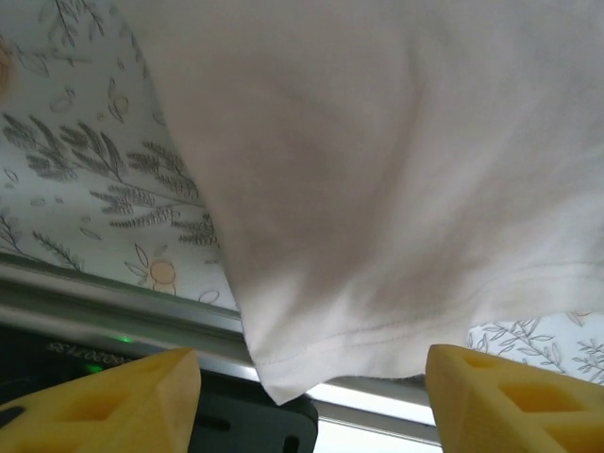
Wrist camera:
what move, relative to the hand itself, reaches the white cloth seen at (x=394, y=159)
3.1 cm to the right / 3.5 cm up / 6.3 cm forward
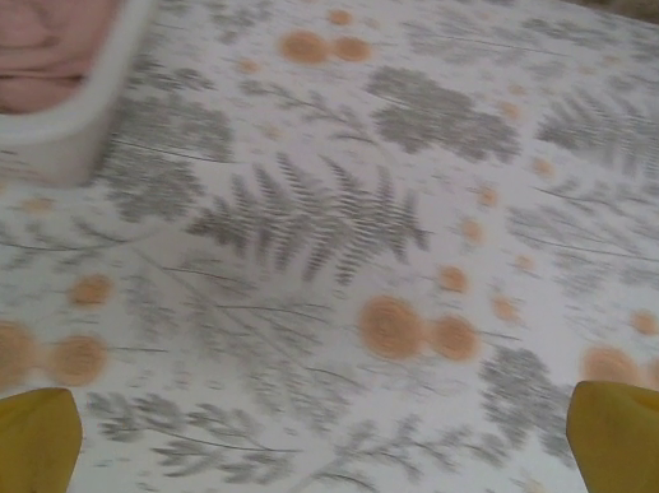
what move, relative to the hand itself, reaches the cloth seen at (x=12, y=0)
19.5 cm to the left / 6.4 cm up / 27.3 cm forward
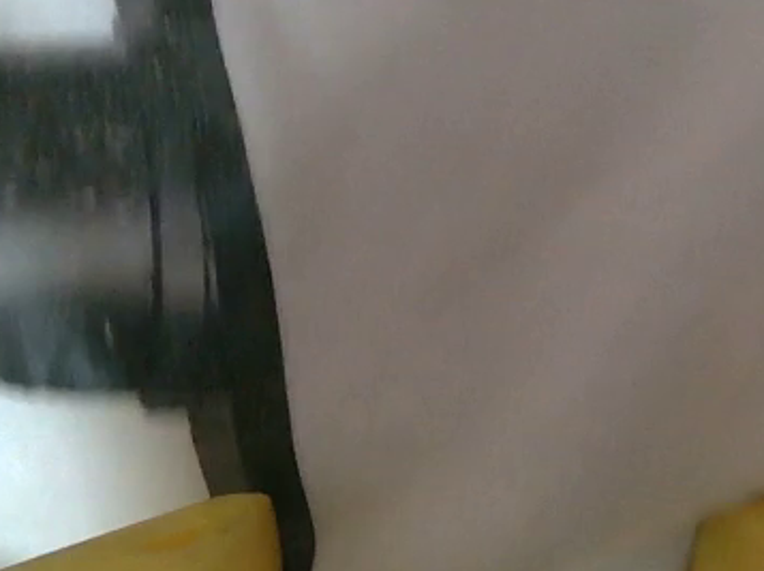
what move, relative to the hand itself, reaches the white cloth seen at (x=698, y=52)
2.0 cm to the right / 5.1 cm up / 1.3 cm forward
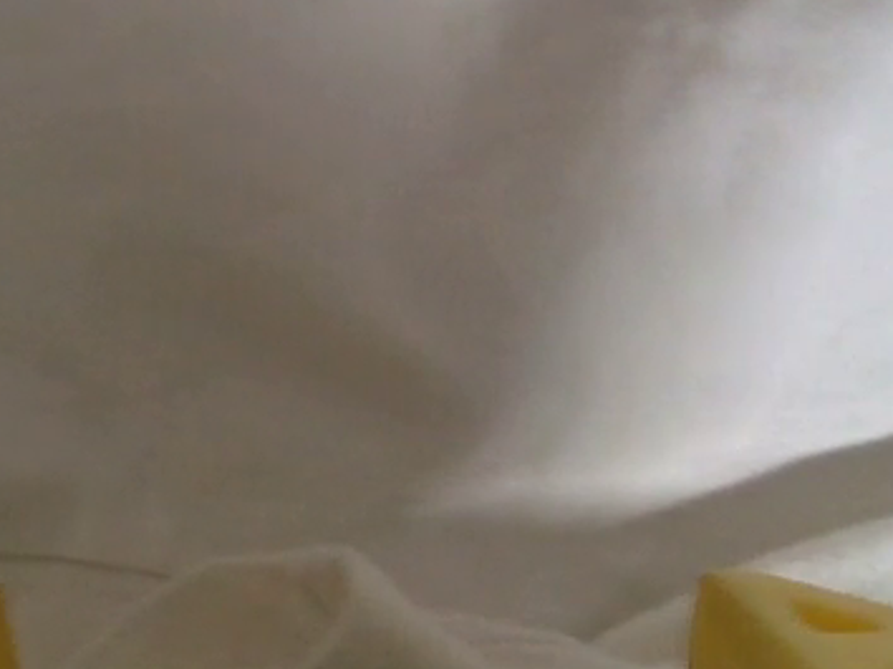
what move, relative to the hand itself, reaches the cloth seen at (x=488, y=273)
1.9 cm to the right / 1.3 cm up / 4.9 cm forward
